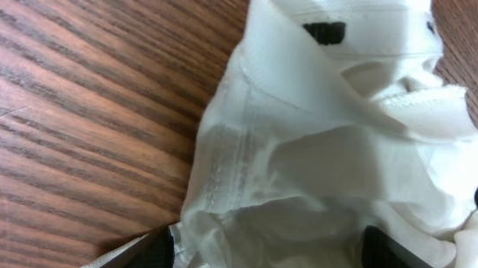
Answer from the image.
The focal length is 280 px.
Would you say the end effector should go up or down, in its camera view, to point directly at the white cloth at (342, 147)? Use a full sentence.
Going by the hand-eye camera, the hand must shift toward the white cloth up.
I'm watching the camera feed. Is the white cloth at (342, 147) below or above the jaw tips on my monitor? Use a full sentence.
The white cloth at (342, 147) appears above the jaw tips in the photo.
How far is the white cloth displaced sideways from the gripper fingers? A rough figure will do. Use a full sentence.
Centering the tool tip on the white cloth calls for a sideways translation of 1 inch right.
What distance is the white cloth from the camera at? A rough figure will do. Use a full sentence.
The distance from the camera to the white cloth is 4 inches.
